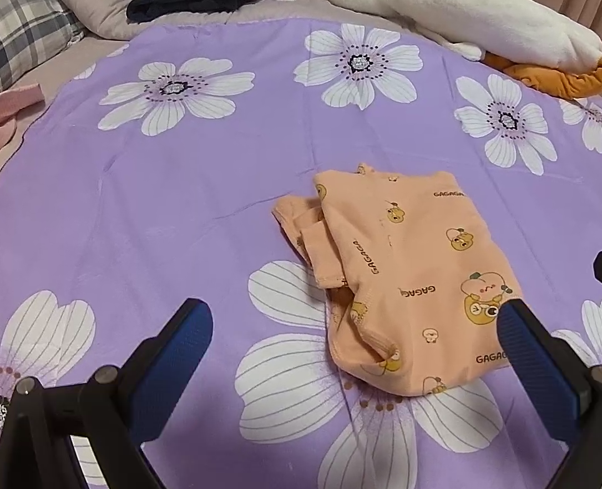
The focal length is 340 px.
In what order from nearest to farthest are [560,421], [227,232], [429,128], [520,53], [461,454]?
[560,421] → [461,454] → [227,232] → [429,128] → [520,53]

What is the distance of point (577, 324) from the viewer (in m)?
0.27

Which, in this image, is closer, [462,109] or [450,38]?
[462,109]

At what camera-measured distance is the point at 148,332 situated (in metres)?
0.24

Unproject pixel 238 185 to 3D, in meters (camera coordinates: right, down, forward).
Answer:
(-0.067, -0.060, 0.351)

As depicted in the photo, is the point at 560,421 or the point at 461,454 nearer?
the point at 560,421

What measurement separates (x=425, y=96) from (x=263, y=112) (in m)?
0.28

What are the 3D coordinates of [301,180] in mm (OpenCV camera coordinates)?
(0, -70, 370)

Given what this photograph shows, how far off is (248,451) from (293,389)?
56 mm

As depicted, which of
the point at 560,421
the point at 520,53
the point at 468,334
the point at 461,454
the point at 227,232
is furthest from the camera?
the point at 520,53

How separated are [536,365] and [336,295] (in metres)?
0.20

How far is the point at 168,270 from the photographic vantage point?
0.28 m

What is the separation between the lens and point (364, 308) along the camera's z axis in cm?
23.6

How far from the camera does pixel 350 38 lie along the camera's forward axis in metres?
0.55

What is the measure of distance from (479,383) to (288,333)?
0.16 meters

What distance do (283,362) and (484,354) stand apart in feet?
0.49

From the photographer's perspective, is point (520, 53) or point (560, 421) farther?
point (520, 53)

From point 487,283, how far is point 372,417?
0.469 feet

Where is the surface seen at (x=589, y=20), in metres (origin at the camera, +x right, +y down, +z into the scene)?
(1.252, -0.983, 0.848)

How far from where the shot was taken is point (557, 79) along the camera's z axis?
52.6 centimetres

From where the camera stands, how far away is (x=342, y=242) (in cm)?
27.2

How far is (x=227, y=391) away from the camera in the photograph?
0.22 meters

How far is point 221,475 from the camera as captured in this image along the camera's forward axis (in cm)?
17.9
